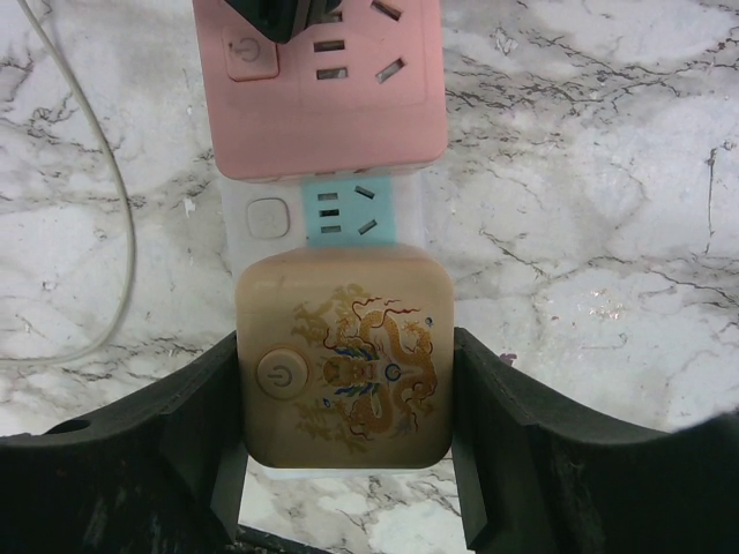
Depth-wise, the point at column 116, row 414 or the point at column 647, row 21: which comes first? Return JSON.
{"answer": "point at column 116, row 414"}
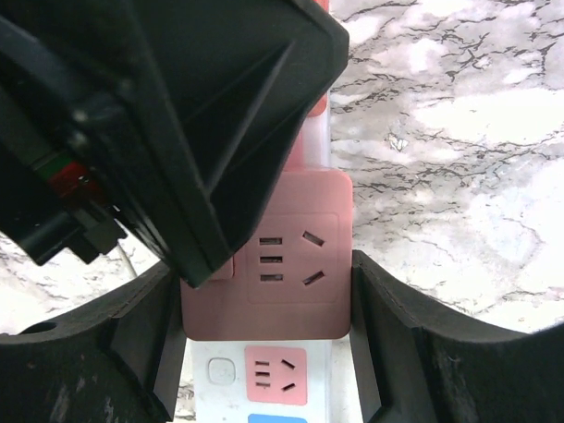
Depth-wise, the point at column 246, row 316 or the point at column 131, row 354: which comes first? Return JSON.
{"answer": "point at column 131, row 354"}
